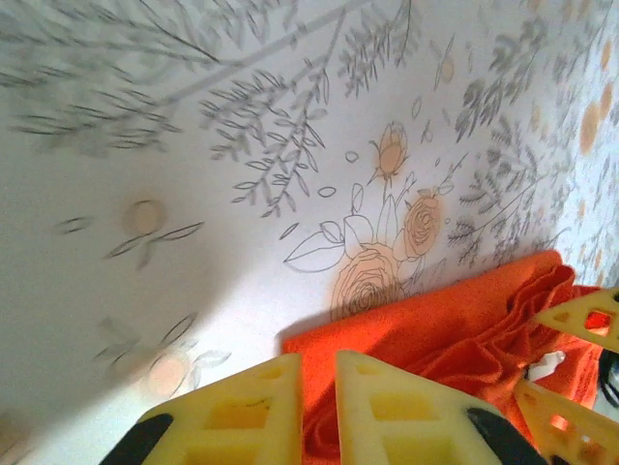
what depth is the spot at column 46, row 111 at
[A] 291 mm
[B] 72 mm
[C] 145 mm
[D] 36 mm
B
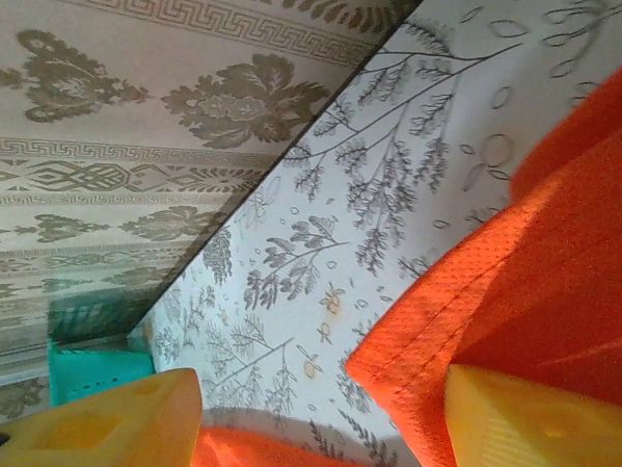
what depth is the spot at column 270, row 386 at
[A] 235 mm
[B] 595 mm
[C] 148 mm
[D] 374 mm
A
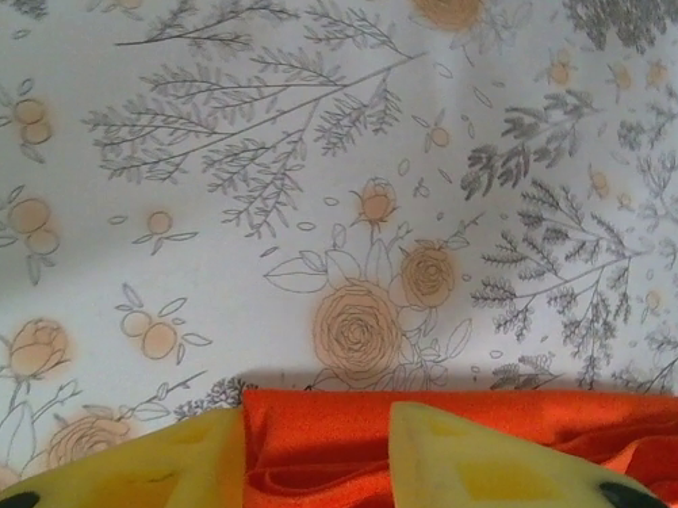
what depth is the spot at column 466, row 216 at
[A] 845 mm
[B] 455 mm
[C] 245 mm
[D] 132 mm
C
